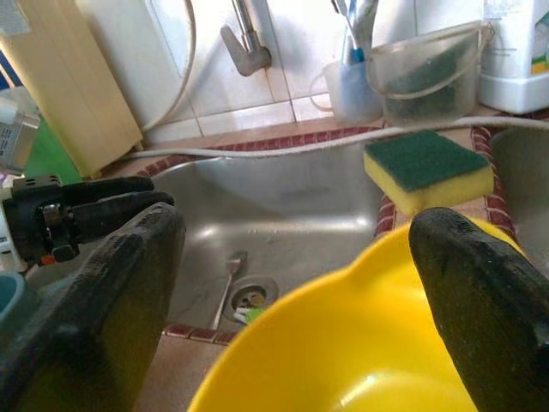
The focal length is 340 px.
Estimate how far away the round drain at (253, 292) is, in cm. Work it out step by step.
Actual size: about 7.7 cm
Edges: (225, 305), (275, 283)
Size in the image = sqrt((275 - 225)^2 + (305 - 283)^2) = 55 px
Depth = focal length * actual size / size in the image = 340 * 7.7 / 55 = 47.6 cm
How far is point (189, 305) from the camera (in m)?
0.51
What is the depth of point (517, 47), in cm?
34.1
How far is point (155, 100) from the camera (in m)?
0.65
